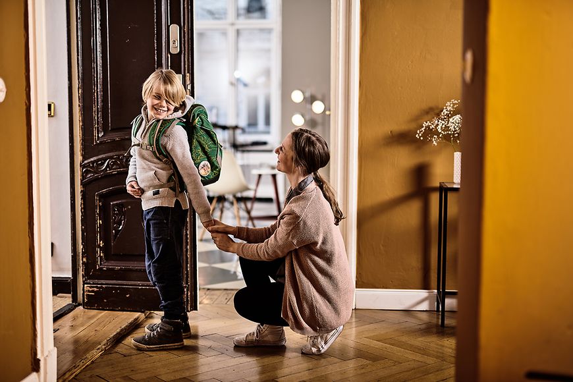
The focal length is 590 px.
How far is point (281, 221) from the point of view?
2.62 meters

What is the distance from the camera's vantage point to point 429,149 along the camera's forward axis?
3.49 metres

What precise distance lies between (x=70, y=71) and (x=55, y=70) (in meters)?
0.29

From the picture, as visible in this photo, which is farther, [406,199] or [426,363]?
[406,199]

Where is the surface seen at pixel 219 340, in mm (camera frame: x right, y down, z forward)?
(-333, 747, 2947)

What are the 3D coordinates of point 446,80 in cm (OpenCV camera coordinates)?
(94, -65, 345)

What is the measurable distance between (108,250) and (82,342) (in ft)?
2.29

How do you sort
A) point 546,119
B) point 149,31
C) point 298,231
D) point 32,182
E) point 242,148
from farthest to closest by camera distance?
1. point 242,148
2. point 149,31
3. point 298,231
4. point 32,182
5. point 546,119

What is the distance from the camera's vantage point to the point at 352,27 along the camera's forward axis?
3.44 metres

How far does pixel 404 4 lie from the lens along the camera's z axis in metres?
3.42

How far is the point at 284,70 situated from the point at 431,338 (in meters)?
5.15

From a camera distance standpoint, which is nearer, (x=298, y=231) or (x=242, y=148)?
(x=298, y=231)

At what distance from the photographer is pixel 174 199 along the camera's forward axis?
279 cm

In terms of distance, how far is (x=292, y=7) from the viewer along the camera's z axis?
741 centimetres

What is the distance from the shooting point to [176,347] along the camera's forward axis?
9.23 ft

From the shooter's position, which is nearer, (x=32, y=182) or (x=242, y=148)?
(x=32, y=182)

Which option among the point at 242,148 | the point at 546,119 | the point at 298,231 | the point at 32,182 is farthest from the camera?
the point at 242,148

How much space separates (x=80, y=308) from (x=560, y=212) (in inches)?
111

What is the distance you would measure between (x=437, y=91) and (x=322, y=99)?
3950 millimetres

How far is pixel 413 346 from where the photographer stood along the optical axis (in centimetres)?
290

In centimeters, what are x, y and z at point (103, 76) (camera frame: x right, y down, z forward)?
(-103, -65, 333)

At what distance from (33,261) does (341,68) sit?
6.75ft

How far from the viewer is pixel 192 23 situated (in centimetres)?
330
